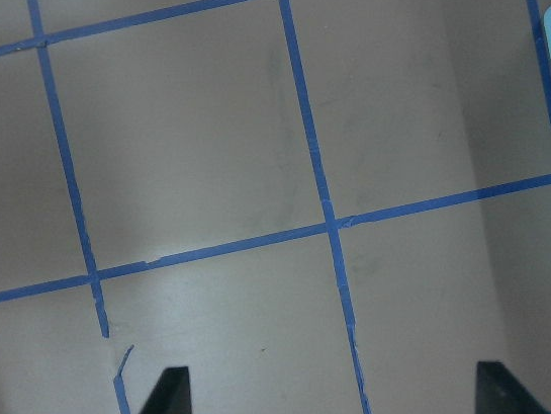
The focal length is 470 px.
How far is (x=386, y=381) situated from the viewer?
475 mm

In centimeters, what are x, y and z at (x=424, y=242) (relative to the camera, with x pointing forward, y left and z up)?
(46.4, -14.8, -3.5)

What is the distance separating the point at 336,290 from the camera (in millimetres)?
471

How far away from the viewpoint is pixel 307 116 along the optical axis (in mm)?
462

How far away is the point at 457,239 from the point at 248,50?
10.97 inches

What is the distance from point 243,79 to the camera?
46.3 centimetres

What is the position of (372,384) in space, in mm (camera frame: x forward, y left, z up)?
(476, -99, -180)

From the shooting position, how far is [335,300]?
472 mm

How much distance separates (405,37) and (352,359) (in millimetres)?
324

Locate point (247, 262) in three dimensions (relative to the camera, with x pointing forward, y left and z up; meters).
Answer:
(0.474, 0.028, -0.056)

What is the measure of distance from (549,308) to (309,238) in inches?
9.91

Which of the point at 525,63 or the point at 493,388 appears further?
the point at 525,63

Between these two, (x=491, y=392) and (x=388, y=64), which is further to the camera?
(x=388, y=64)

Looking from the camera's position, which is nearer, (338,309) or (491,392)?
(491,392)

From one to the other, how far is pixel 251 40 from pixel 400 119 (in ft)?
0.543

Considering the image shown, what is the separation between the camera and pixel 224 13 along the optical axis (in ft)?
1.507

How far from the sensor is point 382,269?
0.468 meters

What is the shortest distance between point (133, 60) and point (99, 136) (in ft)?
0.269

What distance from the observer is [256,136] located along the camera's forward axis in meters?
0.466

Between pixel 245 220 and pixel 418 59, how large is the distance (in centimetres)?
23.2

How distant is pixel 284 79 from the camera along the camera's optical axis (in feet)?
1.512
